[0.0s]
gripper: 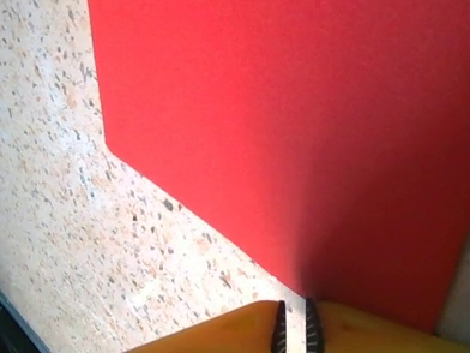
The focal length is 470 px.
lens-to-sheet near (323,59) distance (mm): 68
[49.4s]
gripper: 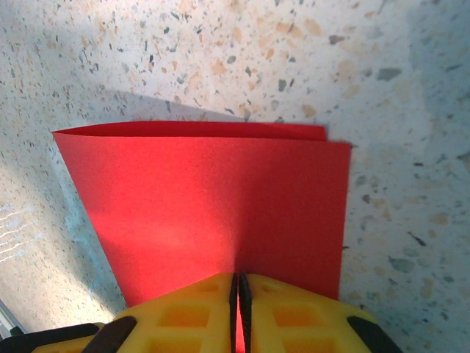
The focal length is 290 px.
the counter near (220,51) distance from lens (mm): 70
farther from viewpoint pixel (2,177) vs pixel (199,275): pixel (2,177)
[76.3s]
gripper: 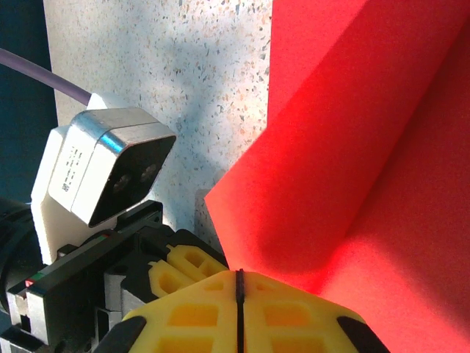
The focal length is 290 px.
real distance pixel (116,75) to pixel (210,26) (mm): 152
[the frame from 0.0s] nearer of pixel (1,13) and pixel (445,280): pixel (445,280)
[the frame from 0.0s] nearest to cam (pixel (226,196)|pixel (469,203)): pixel (469,203)
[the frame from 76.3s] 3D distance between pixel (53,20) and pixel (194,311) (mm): 540
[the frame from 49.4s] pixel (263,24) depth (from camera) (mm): 62
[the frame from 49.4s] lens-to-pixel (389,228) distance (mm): 60
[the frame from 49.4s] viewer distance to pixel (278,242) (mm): 75
